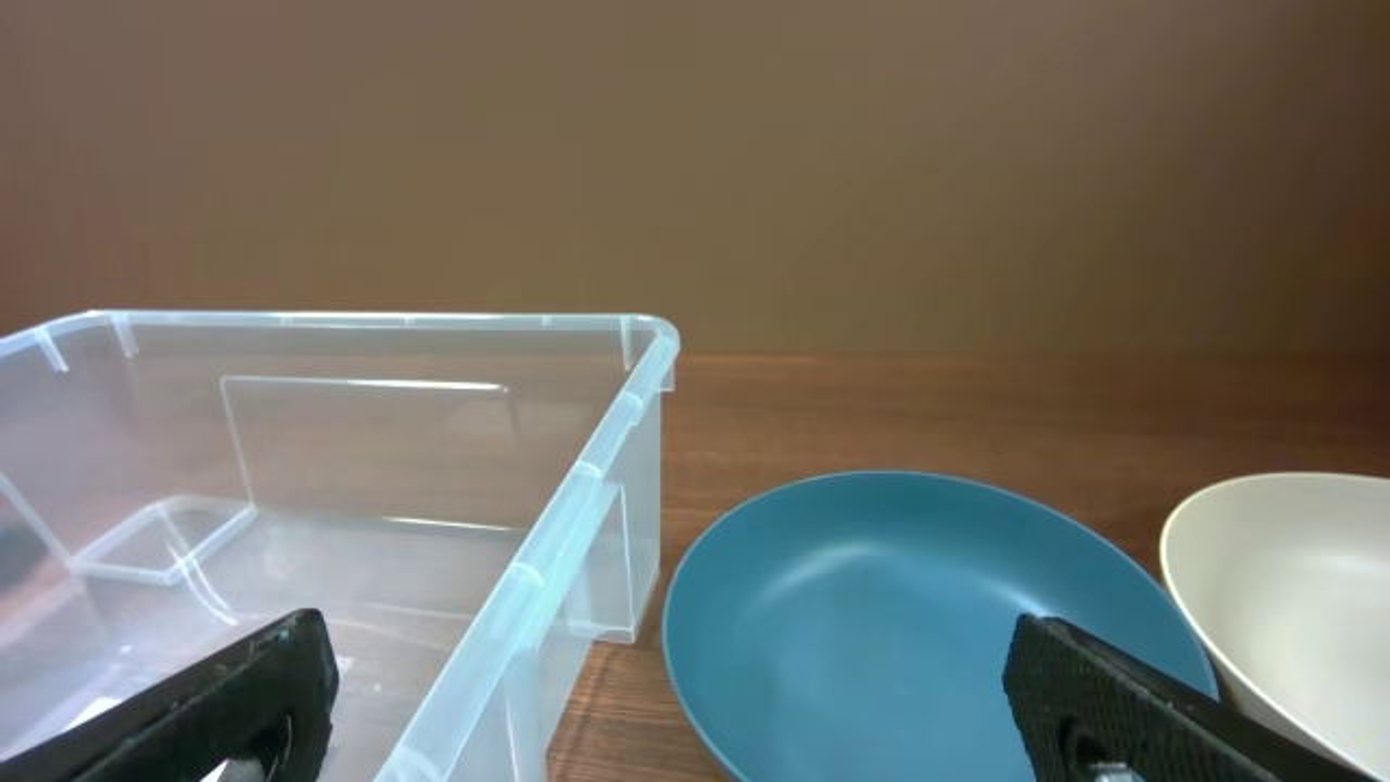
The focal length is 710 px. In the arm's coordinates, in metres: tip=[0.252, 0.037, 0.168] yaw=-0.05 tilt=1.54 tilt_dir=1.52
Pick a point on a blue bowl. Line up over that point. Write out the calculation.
Blue bowl: at (856, 585)
Where the gripper would land: below the picture
Error right in the picture ≈ 0.074 m
Error up in the picture ≈ 0.206 m
Picture right, in the arm's axes = (cos(yaw), sin(yaw)) = (cos(-0.05), sin(-0.05)) = (0.999, -0.050)
Picture up, in the arm's axes = (-sin(yaw), cos(yaw)) = (0.050, 0.999)
Move = error right * picture right + error up * picture up = 0.074 * (0.999, -0.050) + 0.206 * (0.050, 0.999) = (0.084, 0.202) m
Target = tip + move = (0.252, 0.037) + (0.084, 0.202) = (0.336, 0.239) m
Length of the move = sqrt(0.084^2 + 0.202^2) = 0.219 m
Lined up already (within 0.02 m)? 0.219 >= 0.02, so no
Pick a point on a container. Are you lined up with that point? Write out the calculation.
Container: at (378, 468)
Where the gripper would land: below the picture
Error right in the picture ≈ -0.195 m
Error up in the picture ≈ 0.283 m
Picture right, in the arm's axes = (cos(yaw), sin(yaw)) = (cos(-0.05), sin(-0.05)) = (0.999, -0.050)
Picture up, in the arm's axes = (-sin(yaw), cos(yaw)) = (0.050, 0.999)
Move = error right * picture right + error up * picture up = -0.195 * (0.999, -0.050) + 0.283 * (0.050, 0.999) = (-0.181, 0.292) m
Target = tip + move = (0.252, 0.037) + (-0.181, 0.292) = (0.071, 0.329) m
Length of the move = sqrt((-0.181)^2 + 0.292^2) = 0.344 m
Lined up (within 0.02 m)? 0.344 >= 0.02, so no
